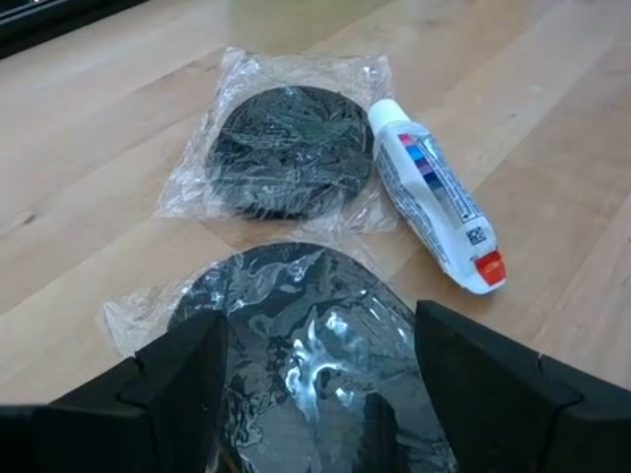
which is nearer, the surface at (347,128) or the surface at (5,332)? the surface at (5,332)
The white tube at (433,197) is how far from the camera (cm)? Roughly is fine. roughly 15 centimeters
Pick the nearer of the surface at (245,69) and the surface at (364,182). the surface at (364,182)
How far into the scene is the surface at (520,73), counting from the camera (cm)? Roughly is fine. roughly 24 centimeters
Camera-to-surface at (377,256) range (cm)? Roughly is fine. roughly 16 centimeters
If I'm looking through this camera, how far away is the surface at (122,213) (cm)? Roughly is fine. roughly 17 centimeters
